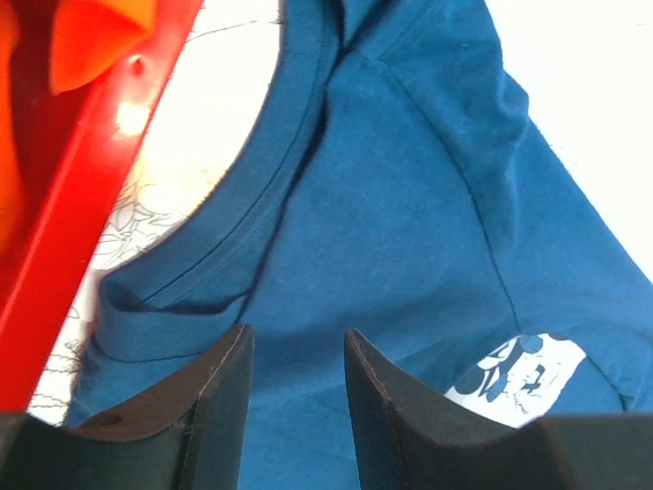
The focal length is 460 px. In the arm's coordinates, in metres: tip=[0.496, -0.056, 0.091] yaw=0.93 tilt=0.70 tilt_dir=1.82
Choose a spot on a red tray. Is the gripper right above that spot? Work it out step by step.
Red tray: at (80, 138)
Going straight down, the gripper lands at: (226, 277)
Offset right in the picture ≈ -0.055 m
Offset up in the picture ≈ 0.064 m
Picture right, in the arm's axes = (cos(yaw), sin(yaw)) = (cos(0.93), sin(0.93)) = (0.598, 0.802)
Picture up, in the arm's axes = (-sin(yaw), cos(yaw)) = (-0.802, 0.598)
Move = offset right × picture right + offset up × picture up = -0.055 × (0.598, 0.802) + 0.064 × (-0.802, 0.598) = (-0.084, -0.006) m
Goal = tip + move = (0.496, -0.056) + (-0.084, -0.006) = (0.412, -0.062) m
Distance to move = √((-0.084)² + (-0.006)²) = 0.084 m
Lined up (within 0.02 m)? 0.084 ≥ 0.02, so no
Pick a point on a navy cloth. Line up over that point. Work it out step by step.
Navy cloth: at (396, 203)
Going straight down, the gripper lands at: (226, 277)
Offset right in the picture ≈ 0.086 m
Offset up in the picture ≈ 0.028 m
Picture right, in the arm's axes = (cos(yaw), sin(yaw)) = (cos(0.93), sin(0.93)) = (0.598, 0.802)
Picture up, in the arm's axes = (-sin(yaw), cos(yaw)) = (-0.802, 0.598)
Move = offset right × picture right + offset up × picture up = 0.086 × (0.598, 0.802) + 0.028 × (-0.802, 0.598) = (0.029, 0.086) m
Goal = tip + move = (0.496, -0.056) + (0.029, 0.086) = (0.525, 0.030) m
Distance to move = √(0.029² + 0.086²) = 0.091 m
Lined up before the move (within 0.02 m)? 0.091 ≥ 0.02, so no
